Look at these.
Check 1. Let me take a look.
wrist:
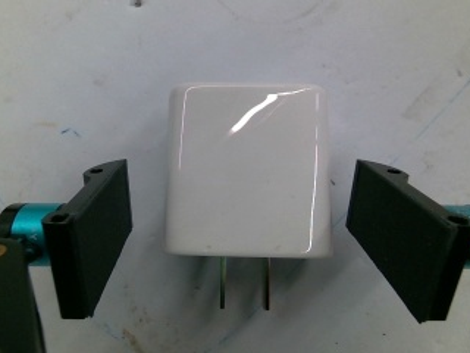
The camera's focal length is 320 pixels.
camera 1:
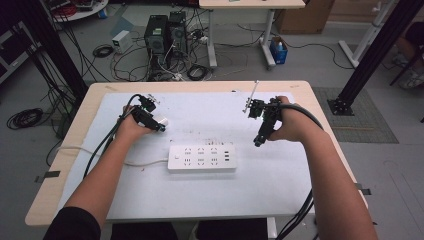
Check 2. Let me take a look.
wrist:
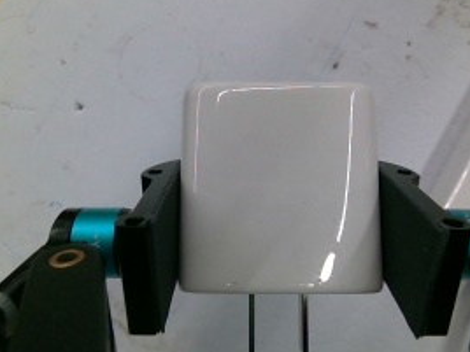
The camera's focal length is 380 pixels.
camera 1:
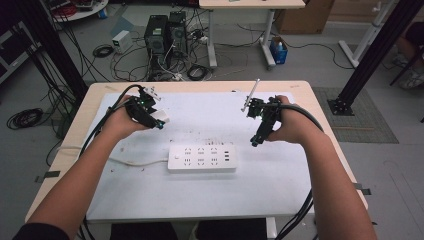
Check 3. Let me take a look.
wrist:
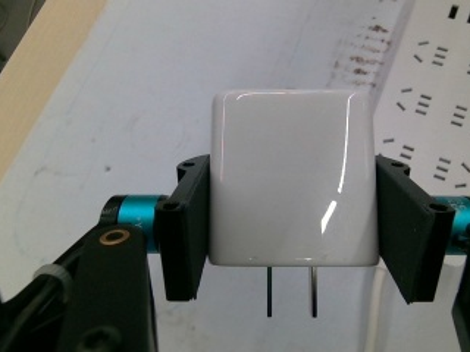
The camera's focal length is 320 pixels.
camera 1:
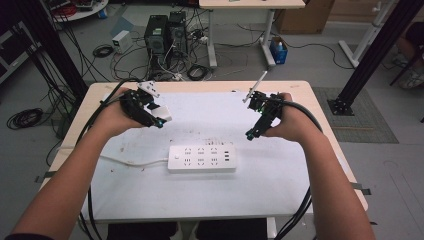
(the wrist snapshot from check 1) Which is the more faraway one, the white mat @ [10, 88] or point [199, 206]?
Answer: The white mat @ [10, 88], I'd say.
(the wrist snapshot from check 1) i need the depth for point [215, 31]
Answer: The depth is 123 mm.
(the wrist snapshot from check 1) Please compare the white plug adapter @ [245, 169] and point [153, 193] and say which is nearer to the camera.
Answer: The white plug adapter @ [245, 169], I think.
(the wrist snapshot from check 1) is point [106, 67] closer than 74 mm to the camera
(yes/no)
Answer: no
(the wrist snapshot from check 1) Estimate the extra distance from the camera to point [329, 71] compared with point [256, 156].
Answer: The gap is 34 mm.
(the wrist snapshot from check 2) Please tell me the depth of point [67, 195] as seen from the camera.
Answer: 214 mm from the camera.
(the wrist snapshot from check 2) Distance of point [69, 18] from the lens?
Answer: Estimated at 240 mm.
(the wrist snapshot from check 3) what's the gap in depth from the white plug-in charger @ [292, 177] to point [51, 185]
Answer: Approximately 217 mm.
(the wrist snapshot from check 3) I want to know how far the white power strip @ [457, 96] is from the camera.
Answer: I'd say 215 mm.
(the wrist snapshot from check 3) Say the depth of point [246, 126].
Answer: 81 mm, roughly.
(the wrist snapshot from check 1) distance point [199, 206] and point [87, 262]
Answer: Roughly 31 mm in a straight line.
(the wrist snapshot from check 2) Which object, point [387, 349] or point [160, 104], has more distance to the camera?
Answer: It's point [160, 104].
